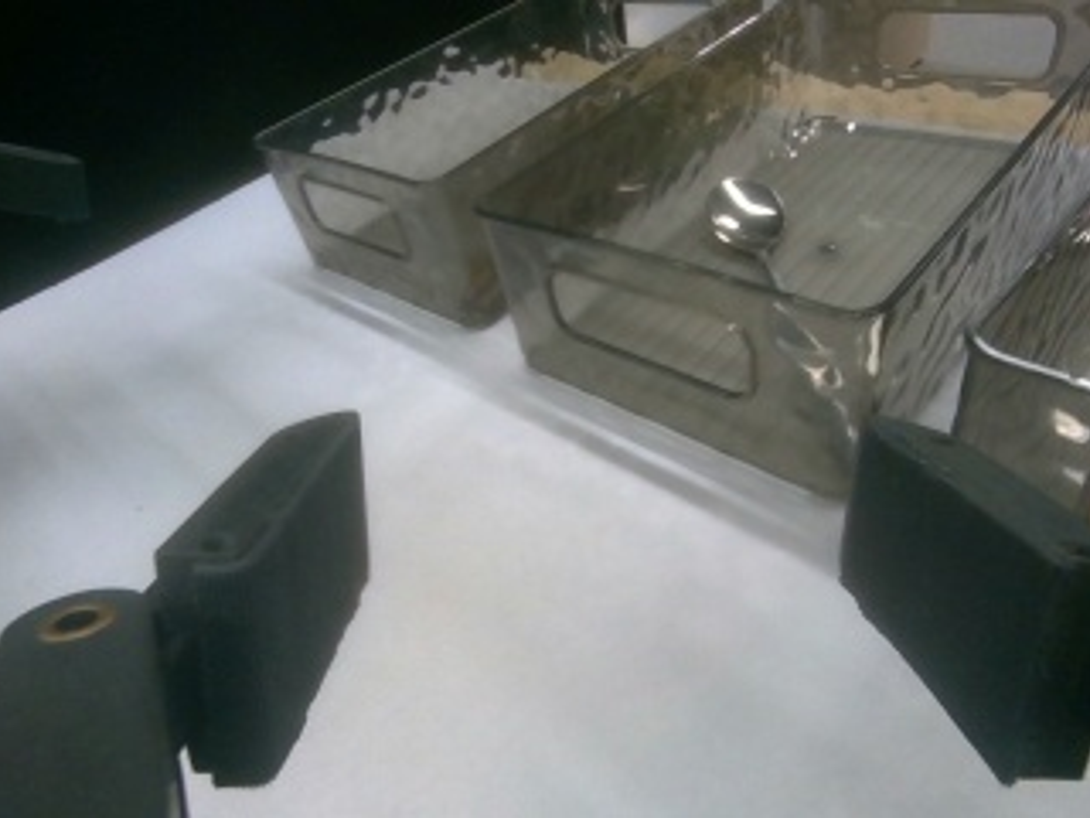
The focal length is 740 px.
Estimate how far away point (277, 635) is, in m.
0.07
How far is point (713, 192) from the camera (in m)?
0.35
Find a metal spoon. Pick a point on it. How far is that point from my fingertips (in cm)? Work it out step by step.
Where the fingertips would meet: at (595, 452), depth ≈ 11.2 cm
Metal spoon: at (747, 209), depth ≈ 34.0 cm
Forward = object depth − fingertip depth = 34.0 − 11.2 = 22.8 cm
Right of the fingertips ≈ 8.8 cm
Down from the fingertips ≈ -9.8 cm
Straight-line distance = √(forward² + right² + down²) = √(22.8² + 8.8² + (-9.8)²) = 26.3 cm
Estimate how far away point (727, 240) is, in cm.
34.4
